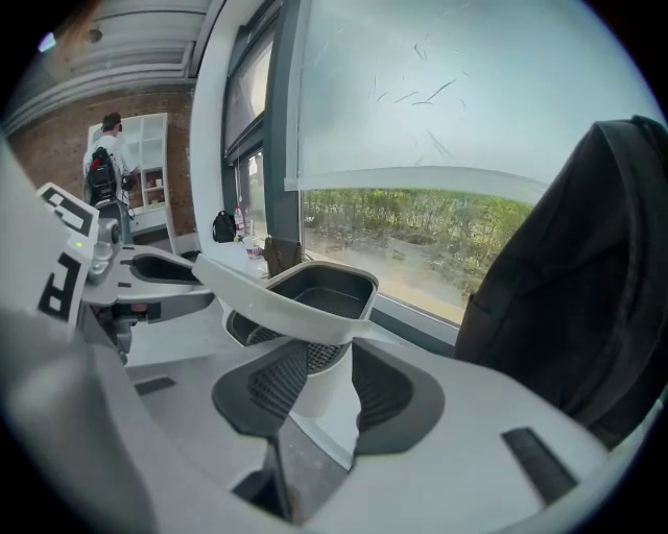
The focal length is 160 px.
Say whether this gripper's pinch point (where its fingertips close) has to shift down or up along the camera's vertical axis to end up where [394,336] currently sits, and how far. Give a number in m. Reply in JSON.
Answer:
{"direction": "down", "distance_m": 0.140}

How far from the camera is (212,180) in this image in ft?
3.273

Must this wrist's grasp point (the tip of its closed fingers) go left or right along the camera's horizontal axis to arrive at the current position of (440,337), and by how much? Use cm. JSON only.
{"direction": "right", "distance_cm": 25.6}

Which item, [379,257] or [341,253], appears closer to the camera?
[379,257]

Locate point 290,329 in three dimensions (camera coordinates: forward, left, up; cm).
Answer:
(9.0, 2.6, -4.1)

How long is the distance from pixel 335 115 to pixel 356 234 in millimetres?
388

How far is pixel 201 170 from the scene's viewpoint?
0.907 m

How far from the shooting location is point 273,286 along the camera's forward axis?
0.265 m

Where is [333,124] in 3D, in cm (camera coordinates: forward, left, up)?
(39.9, -0.1, 42.9)

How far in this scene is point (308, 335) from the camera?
9.3 cm

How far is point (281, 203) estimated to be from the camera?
569mm

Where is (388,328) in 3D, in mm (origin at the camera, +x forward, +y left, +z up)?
(387, -147, -174)

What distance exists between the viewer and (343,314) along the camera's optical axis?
0.944ft

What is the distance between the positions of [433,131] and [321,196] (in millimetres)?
393

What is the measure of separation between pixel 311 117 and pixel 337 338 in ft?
2.194

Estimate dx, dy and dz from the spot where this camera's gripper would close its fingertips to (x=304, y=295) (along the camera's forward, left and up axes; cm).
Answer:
(22.6, 5.5, -1.9)

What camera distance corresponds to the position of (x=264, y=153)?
0.493 m

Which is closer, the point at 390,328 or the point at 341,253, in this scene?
the point at 390,328

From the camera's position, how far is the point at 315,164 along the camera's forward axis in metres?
0.497

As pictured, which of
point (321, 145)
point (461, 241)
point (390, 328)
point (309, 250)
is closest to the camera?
point (461, 241)

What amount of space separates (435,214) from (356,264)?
0.290 m

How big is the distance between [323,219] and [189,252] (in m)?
2.224

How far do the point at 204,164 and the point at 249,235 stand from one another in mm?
697

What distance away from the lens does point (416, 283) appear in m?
0.399

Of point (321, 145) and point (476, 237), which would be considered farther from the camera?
point (321, 145)

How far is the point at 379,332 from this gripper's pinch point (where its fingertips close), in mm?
340

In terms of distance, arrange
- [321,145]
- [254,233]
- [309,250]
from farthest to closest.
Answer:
[254,233], [309,250], [321,145]
